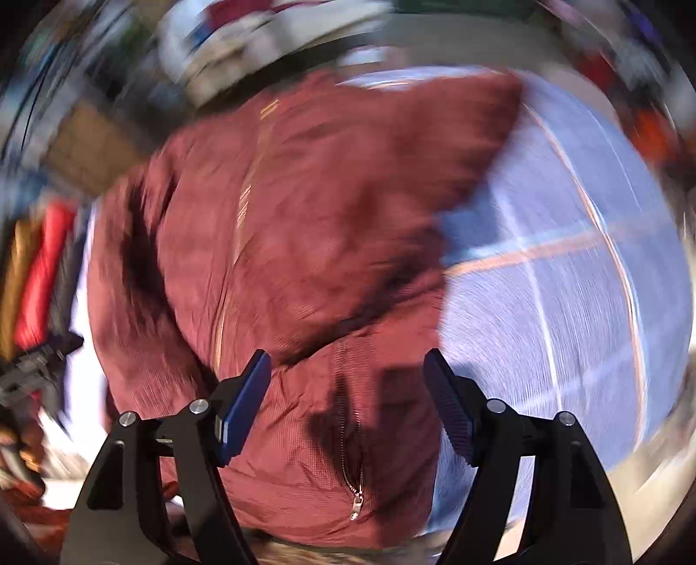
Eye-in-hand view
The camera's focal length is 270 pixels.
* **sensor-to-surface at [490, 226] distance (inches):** 10
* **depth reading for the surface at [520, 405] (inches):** 8
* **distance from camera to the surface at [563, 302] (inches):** 8
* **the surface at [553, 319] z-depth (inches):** 8
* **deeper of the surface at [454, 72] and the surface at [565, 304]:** surface at [454, 72]
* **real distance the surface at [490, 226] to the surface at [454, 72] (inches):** 12
